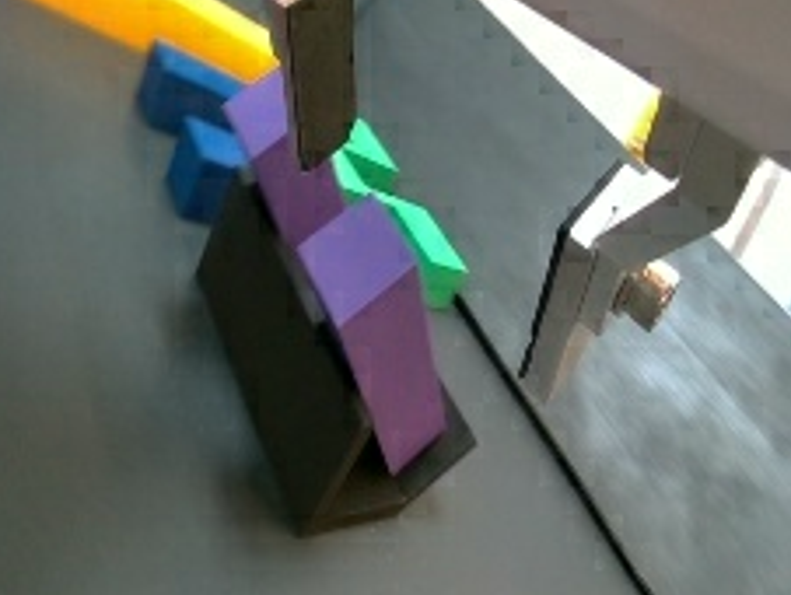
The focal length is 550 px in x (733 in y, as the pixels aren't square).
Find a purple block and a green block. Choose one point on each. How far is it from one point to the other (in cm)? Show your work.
Purple block: pixel (362, 274), depth ≈ 17.4 cm
Green block: pixel (369, 155), depth ≈ 44.6 cm
Difference in the image plane ≈ 10.1 cm
Depth difference = 44.6 − 17.4 = 27.2 cm
Straight-line distance = √(difference in the image plane² + depth difference²) = √(10.1² + 27.2²) = 29.0 cm
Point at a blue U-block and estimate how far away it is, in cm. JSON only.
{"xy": [176, 85], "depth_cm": 32.2}
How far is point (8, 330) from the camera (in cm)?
18.7
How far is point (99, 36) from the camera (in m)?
0.36
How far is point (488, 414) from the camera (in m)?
0.37
